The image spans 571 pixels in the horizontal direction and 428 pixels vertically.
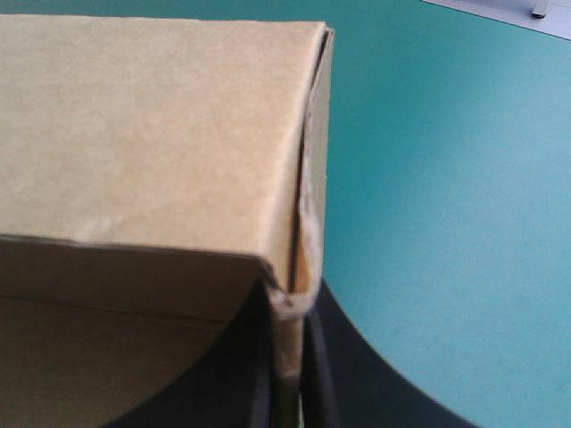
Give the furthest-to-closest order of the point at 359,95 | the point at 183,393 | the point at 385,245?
the point at 359,95 → the point at 385,245 → the point at 183,393

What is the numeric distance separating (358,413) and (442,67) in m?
0.396

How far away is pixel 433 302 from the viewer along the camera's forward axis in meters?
0.270

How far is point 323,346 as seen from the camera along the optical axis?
0.084m

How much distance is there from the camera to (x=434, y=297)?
0.272 meters

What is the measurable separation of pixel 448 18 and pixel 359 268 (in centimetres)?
30.7

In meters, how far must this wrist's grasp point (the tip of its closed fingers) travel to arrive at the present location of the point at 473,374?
0.171

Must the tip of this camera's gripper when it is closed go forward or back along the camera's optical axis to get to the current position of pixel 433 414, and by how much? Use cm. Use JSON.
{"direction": "back", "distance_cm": 6.0}

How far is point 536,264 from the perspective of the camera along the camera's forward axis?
27.9cm

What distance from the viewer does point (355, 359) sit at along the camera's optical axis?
0.260 feet

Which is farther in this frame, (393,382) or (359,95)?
(359,95)

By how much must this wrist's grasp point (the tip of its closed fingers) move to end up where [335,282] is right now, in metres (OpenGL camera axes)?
(0.032, -0.025, -0.161)

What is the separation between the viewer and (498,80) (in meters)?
0.387

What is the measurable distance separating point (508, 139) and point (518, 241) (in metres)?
0.093

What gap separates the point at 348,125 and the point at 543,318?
196 mm

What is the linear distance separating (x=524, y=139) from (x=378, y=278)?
0.551ft

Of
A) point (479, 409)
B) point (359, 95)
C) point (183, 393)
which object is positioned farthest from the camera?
point (359, 95)

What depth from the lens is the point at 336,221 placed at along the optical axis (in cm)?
31.1

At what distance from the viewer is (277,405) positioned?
0.308 ft

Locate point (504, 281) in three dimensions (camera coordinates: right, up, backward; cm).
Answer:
(13.6, -5.4, -27.4)

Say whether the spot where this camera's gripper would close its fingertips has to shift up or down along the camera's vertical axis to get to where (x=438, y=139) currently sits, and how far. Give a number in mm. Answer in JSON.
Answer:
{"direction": "up", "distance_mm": 75}

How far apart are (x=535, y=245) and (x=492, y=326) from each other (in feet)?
0.218

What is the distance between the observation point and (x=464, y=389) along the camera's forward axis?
23.9 cm

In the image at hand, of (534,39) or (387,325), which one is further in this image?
(534,39)

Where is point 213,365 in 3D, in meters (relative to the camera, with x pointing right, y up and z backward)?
(-0.012, -0.030, -0.077)

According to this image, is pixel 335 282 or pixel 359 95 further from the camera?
pixel 359 95

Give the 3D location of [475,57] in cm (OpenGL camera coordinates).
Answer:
(17.6, 12.5, -41.1)
